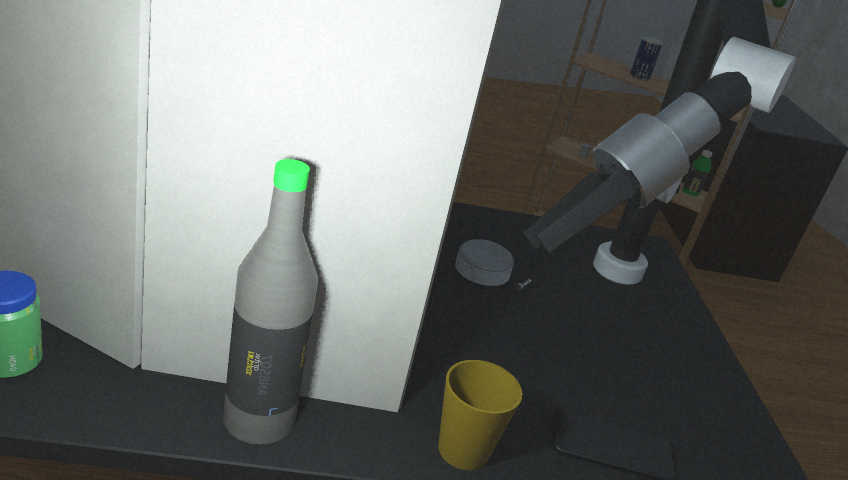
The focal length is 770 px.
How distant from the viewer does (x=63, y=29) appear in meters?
0.70

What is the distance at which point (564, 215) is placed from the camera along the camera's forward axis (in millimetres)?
791

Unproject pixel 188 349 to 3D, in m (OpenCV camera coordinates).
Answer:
(-0.256, 0.119, 0.839)

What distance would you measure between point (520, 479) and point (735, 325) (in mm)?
1889

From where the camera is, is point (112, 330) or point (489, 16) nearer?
point (489, 16)

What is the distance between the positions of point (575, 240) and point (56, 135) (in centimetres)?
85.0

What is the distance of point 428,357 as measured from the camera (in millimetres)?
974

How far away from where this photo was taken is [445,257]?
1.19 m

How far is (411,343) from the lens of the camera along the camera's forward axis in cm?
82.9

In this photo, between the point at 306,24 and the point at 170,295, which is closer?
the point at 306,24

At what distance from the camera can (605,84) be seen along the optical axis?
4.42 meters

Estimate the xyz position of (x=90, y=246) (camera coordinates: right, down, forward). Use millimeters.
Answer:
(-345, 7, 799)

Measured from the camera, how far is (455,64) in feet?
2.21

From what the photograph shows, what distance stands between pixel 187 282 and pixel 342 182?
0.20 meters

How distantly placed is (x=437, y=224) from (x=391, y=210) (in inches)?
1.85

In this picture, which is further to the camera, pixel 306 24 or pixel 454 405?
pixel 454 405

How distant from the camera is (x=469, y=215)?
1329mm

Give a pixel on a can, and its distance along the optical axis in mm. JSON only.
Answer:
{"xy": [484, 263], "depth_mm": 1132}
